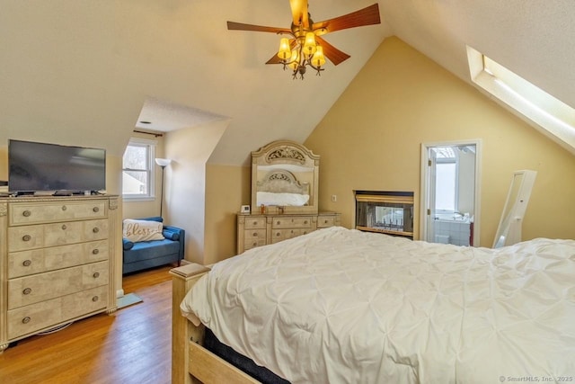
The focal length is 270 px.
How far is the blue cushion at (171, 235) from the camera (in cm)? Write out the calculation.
Endpoints: (162, 233), (179, 236)
True size ≈ 29.0 cm
Size in the image = sqrt((179 - 162)^2 + (236 - 233)^2) = 17 px
Depth = focal length * true size / size in the image = 270 * 29.0 / 17 = 460.6 cm
